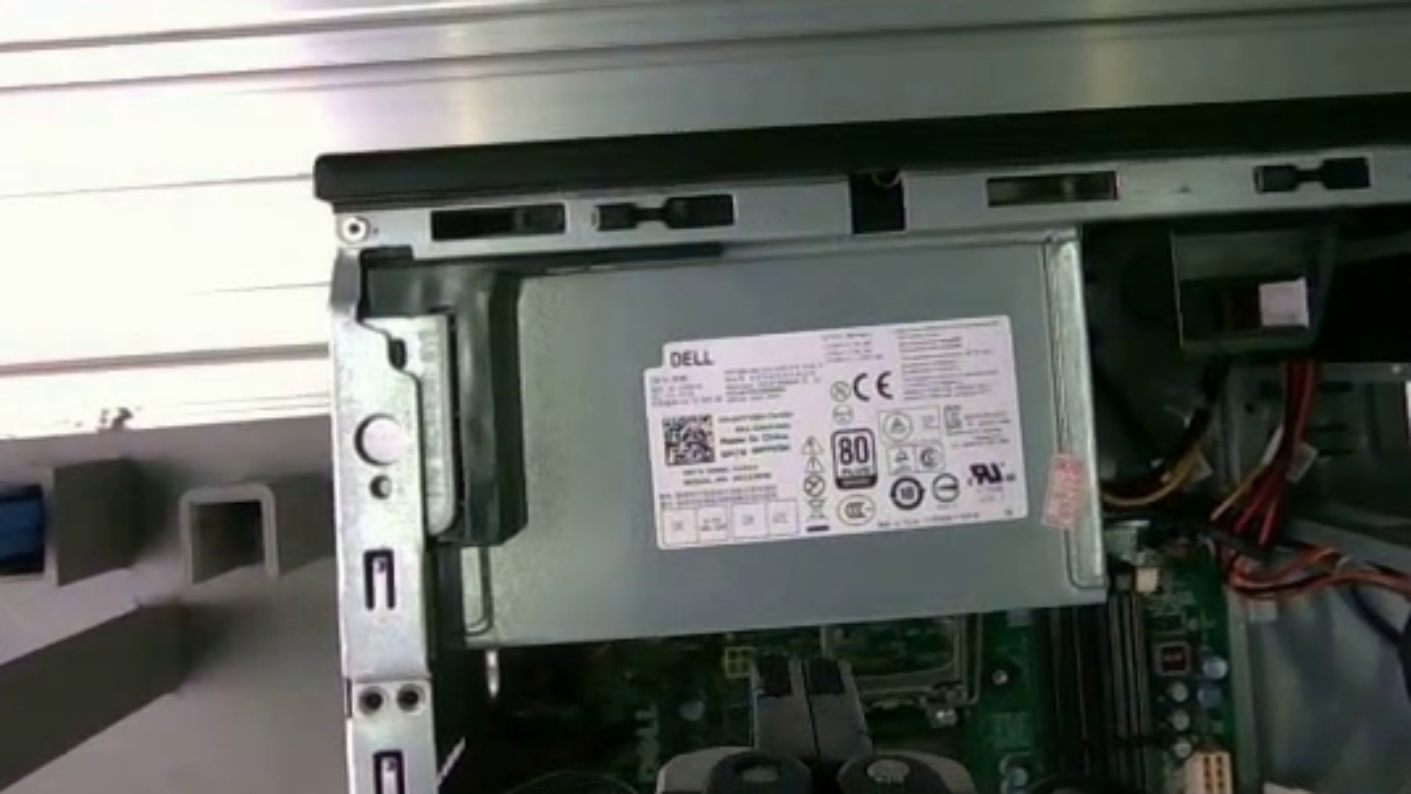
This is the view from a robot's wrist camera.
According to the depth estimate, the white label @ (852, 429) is 21.7 centimetres from the camera.
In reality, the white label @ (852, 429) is 4.2 centimetres wide.
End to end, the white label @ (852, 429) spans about 7.7 centimetres.
